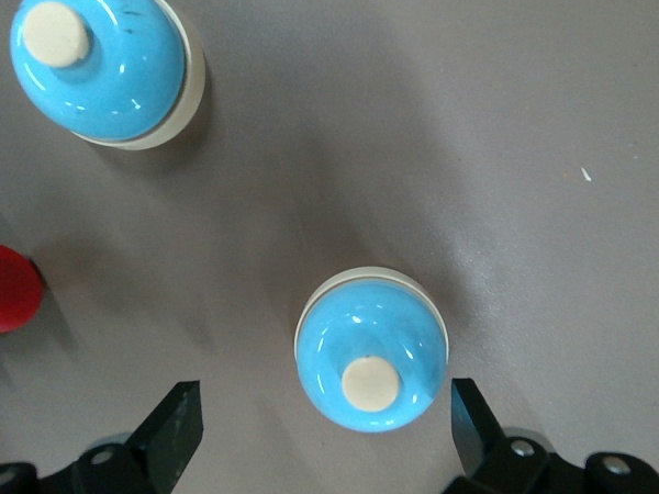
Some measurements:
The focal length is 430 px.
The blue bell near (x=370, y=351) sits 31 millimeters from the gripper's fingertips.
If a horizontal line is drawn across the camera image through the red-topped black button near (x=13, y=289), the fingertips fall below it.
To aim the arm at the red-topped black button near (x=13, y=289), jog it 128 millimeters to the left and 35 millimeters up.
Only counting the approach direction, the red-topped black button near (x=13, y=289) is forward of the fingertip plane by 14 millimeters.
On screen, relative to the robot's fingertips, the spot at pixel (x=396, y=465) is lower.
